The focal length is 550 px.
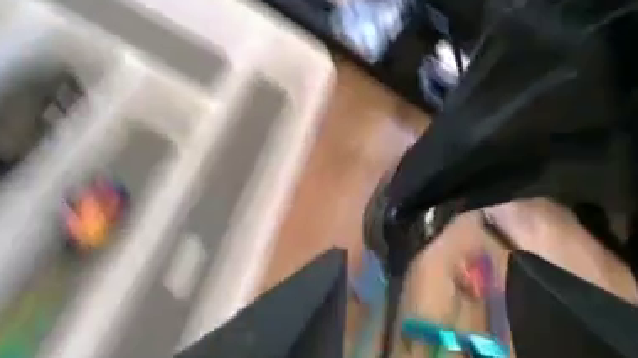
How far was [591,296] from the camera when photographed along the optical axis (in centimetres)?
7.7

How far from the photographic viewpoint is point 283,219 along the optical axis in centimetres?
39.9

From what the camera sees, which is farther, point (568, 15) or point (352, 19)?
point (352, 19)

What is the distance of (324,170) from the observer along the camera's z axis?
0.453 m

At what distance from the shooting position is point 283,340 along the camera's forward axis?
0.068 metres

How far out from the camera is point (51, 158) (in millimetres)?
317

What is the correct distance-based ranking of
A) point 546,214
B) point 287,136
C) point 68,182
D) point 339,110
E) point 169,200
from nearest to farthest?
point 68,182 < point 169,200 < point 287,136 < point 339,110 < point 546,214

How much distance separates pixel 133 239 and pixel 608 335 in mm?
299

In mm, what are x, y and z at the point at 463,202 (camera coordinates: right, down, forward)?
(49, 8, 182)

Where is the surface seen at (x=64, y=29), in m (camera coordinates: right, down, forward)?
(-0.159, -0.094, 0.356)

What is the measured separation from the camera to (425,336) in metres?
0.393

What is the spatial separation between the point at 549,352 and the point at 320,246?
1.070ft

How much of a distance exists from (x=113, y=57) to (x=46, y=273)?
143 mm

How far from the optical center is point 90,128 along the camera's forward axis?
0.346 m

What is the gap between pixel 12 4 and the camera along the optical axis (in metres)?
0.354

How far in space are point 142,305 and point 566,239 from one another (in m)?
0.450

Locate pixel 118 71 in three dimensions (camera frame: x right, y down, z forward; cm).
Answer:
(-12.7, -6.9, 35.9)

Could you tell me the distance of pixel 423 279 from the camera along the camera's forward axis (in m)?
0.428

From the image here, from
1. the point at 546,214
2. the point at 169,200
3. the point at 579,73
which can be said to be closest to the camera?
the point at 579,73

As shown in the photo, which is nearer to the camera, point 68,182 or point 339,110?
point 68,182

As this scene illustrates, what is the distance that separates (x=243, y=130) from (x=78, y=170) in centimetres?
13.5

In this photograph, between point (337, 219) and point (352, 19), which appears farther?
point (352, 19)

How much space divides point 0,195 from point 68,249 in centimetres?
4.4
